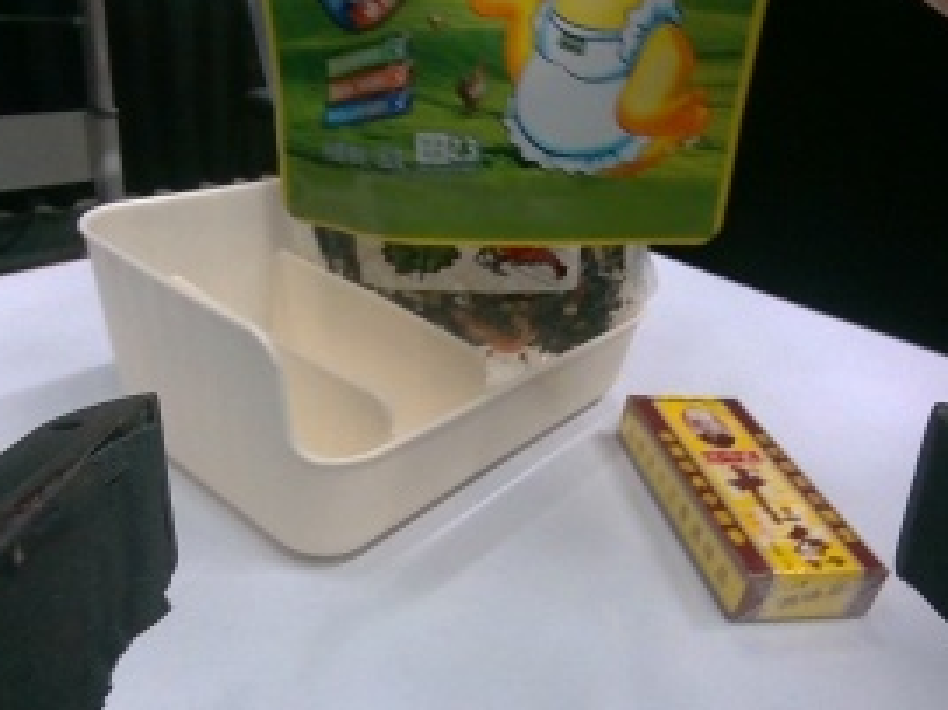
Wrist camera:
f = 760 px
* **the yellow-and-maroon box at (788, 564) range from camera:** 26.7 cm.
